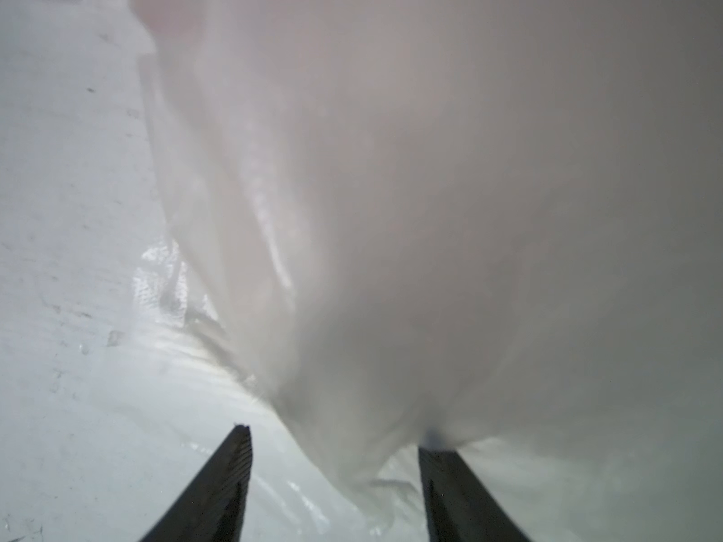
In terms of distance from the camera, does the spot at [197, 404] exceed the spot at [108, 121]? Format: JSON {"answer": true}
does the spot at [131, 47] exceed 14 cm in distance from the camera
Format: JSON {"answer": false}
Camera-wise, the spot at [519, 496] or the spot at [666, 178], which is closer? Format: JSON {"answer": "spot at [666, 178]"}
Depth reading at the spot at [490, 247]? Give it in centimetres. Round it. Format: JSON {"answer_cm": 10}
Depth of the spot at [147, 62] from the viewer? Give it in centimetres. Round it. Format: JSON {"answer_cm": 9}
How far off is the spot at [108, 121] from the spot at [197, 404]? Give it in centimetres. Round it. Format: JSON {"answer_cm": 10}
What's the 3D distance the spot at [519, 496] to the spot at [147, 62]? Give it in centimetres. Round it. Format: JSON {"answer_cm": 18}
